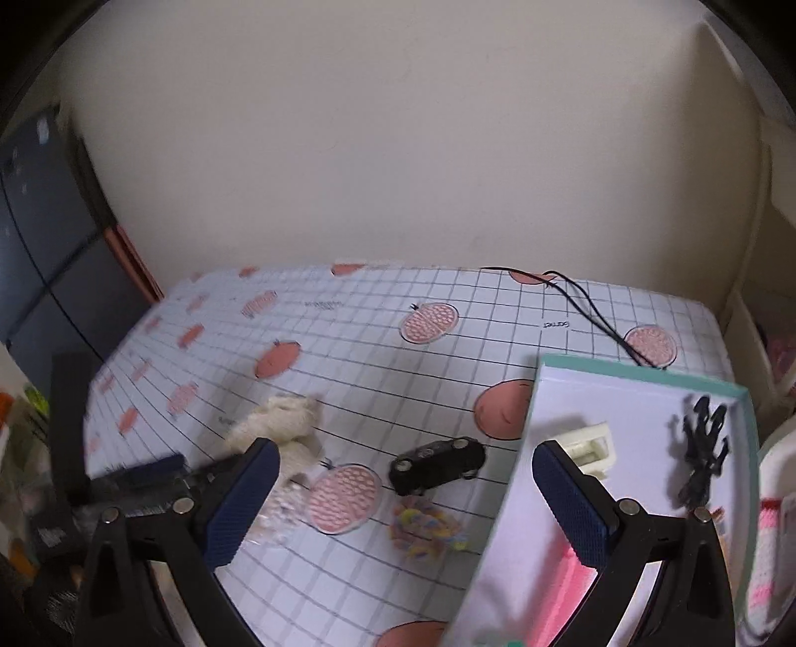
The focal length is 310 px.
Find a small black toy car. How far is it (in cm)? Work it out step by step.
Location: (429, 466)
Edges: (389, 479), (485, 450)
Span in the image = √((485 − 389)² + (479 − 450)²) = 100 px
Physical span ≈ 7.3 cm
Depth = focal length × physical span ÷ span in the image = 310 × 7.3 ÷ 100 = 22.6 cm
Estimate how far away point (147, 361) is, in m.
0.500
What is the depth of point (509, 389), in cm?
26.7
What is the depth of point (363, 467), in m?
0.250
